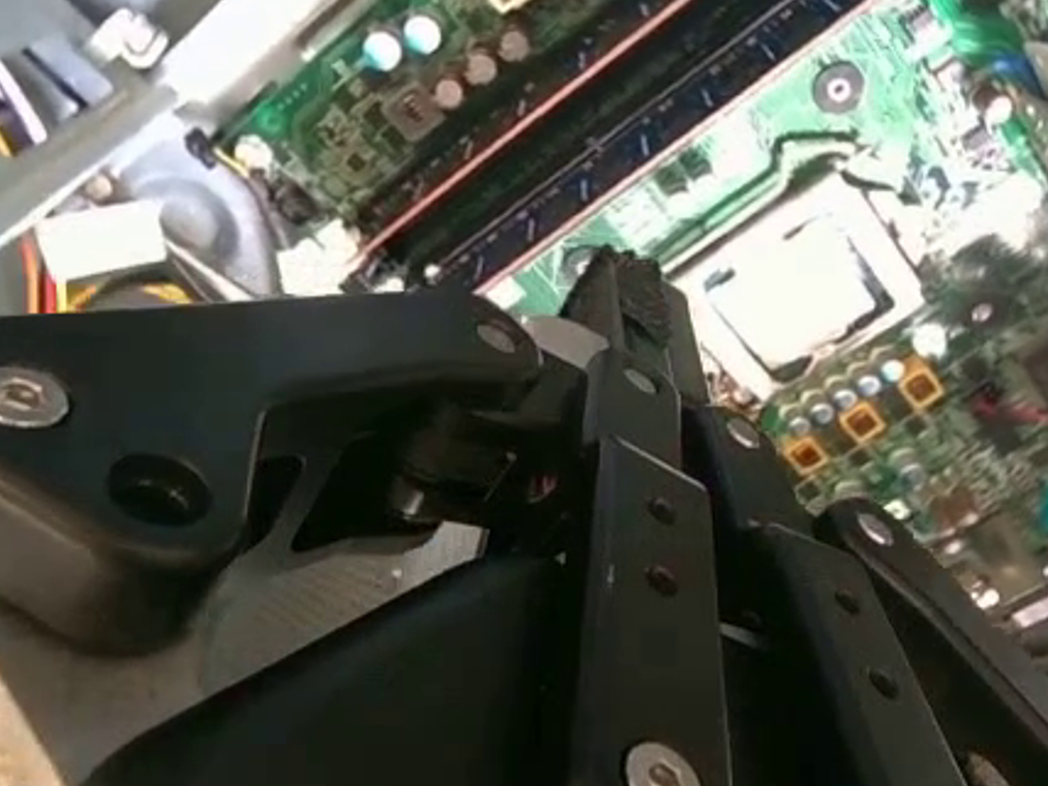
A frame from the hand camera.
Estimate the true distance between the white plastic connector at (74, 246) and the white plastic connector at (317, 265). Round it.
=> 6 centimeters.
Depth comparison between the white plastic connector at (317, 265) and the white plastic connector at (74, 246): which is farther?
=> The white plastic connector at (317, 265).
